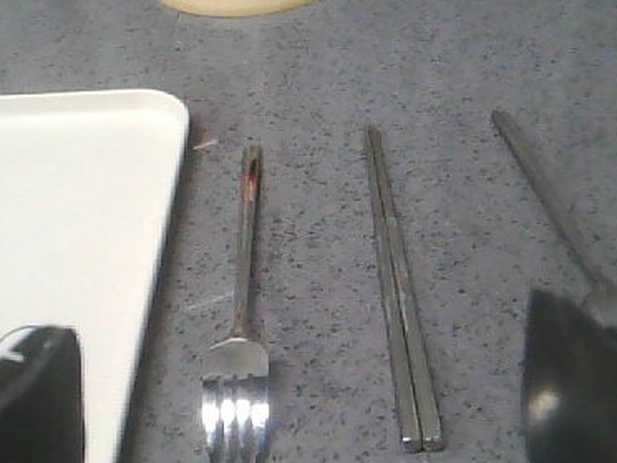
What's the spatial distance between the surface at x=374, y=304 and the surface at x=329, y=259 in centimeters?

I'd say 3.2cm.

State how much farther from the camera the surface at x=543, y=57 is than the surface at x=329, y=259. Answer in centimeters.

About 11.0cm further away.

Give the depth of the surface at x=592, y=90 relative to the camera. Answer in centimeters.

Maybe 43.8cm.

